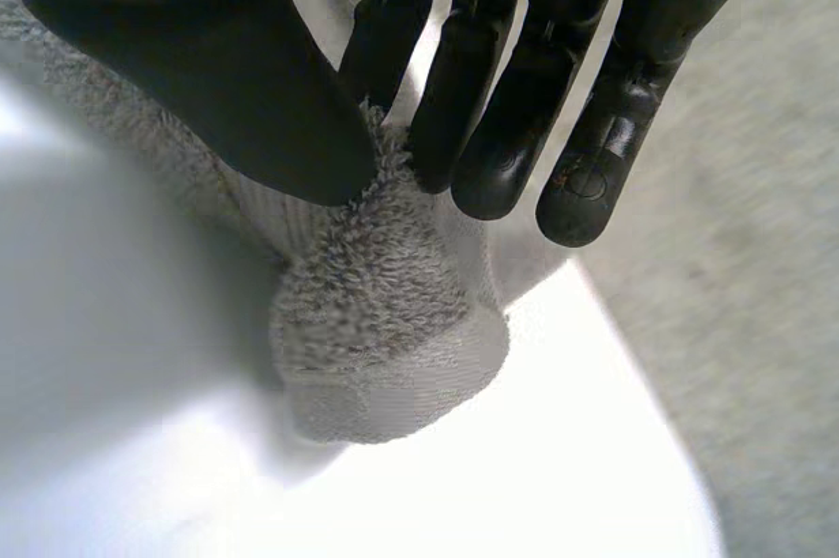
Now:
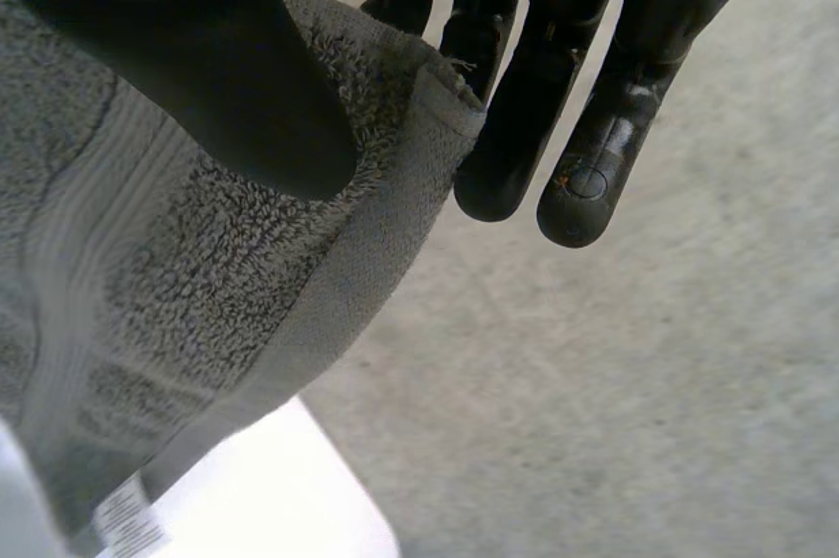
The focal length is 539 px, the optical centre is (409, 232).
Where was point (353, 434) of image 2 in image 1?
[665, 357]
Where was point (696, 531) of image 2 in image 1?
out of view
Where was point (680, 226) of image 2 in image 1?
out of view
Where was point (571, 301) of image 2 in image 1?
out of view
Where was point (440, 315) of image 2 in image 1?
[827, 218]
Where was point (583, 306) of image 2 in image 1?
out of view
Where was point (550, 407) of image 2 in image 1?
out of view
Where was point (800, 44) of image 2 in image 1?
out of view
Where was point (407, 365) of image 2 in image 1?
[761, 280]
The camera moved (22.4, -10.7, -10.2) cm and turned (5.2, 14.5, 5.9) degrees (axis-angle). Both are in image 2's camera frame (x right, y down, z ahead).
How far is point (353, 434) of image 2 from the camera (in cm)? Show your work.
In image 1: (665, 357)
Lens distortion: small
With the camera's turn undone = (665, 357) rotated by (-5.2, -14.5, -5.9) degrees = (530, 378)
Parallax in x = 530 − 353 = 177 px
Pixels from centre = 530 − 409 = 121 px
Depth = (focal length × move right − pixels from centre × move ahead) ÷ parallax = (539 × 22.4 − 121 × (-10.2)) ÷ 177 = (12073.6 − (-1234.2)) ÷ 177 = 13307.8 ÷ 177 = 75.2 cm
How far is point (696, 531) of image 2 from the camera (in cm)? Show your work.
In image 1: out of view, so can't triangulate
Depth by eye ≈ 68.5 cm
